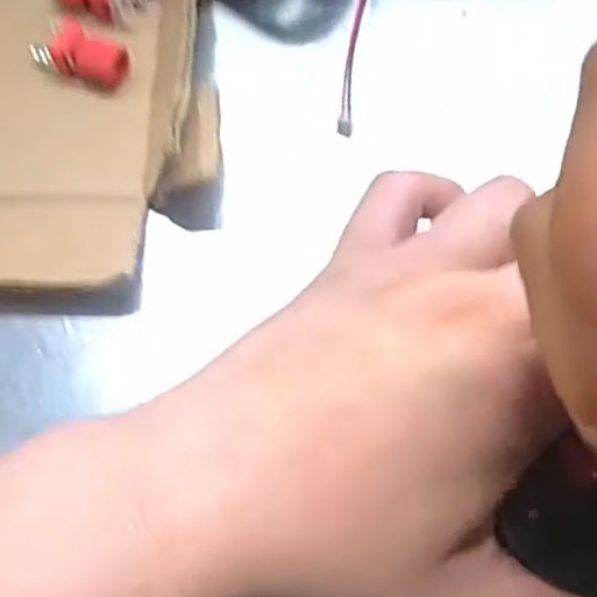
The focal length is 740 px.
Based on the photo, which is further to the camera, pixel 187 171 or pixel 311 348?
pixel 187 171

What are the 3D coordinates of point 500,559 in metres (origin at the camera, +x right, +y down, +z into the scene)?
(0.049, 0.063, 0.180)

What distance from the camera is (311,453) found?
0.564 ft

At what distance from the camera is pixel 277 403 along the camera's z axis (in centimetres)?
17.9

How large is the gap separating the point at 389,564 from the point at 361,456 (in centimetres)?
2.5

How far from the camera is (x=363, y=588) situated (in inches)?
6.69

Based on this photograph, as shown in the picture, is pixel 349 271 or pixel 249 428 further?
pixel 349 271

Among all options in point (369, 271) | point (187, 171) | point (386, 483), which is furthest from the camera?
point (187, 171)

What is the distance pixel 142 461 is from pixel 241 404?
0.089 feet

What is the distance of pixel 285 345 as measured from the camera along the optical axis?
19.0cm

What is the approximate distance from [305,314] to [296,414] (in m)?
0.03

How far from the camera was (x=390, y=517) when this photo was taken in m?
0.17

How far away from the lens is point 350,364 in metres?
0.18

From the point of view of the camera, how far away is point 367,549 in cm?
16.8

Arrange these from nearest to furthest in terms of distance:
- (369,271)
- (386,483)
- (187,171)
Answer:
(386,483)
(369,271)
(187,171)

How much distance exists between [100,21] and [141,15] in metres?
0.01

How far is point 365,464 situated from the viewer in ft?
0.56

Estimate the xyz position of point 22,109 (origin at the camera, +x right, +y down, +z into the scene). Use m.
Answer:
(-0.112, -0.076, 0.301)

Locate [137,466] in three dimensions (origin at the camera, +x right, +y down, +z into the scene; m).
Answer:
(-0.038, 0.040, 0.177)

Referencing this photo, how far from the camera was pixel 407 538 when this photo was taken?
16.8cm

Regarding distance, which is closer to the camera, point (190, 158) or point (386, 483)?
point (386, 483)
